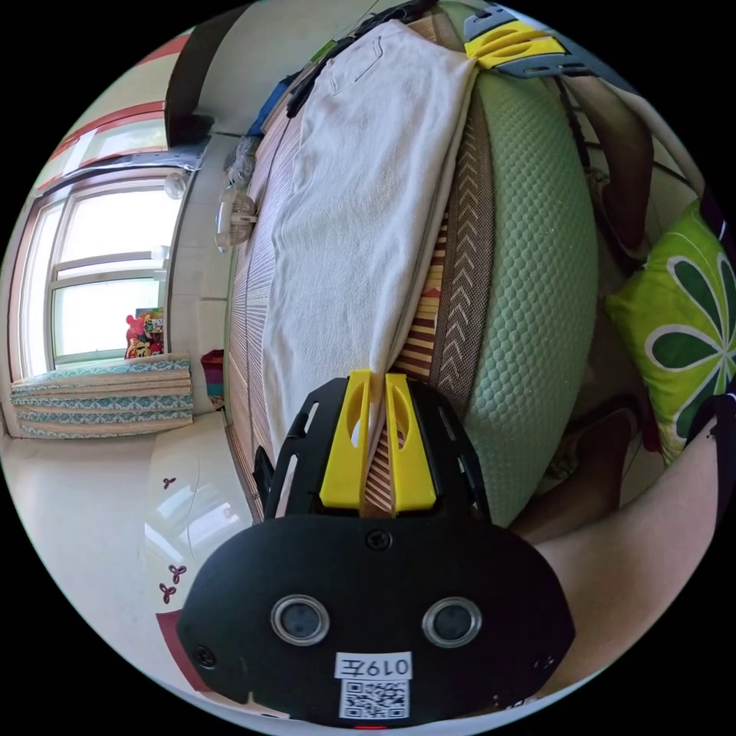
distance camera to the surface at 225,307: 182 centimeters.
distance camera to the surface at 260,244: 63 centimeters.
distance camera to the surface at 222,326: 186 centimeters.
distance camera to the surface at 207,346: 182 centimeters.
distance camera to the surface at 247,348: 83 centimeters.
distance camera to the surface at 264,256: 56 centimeters.
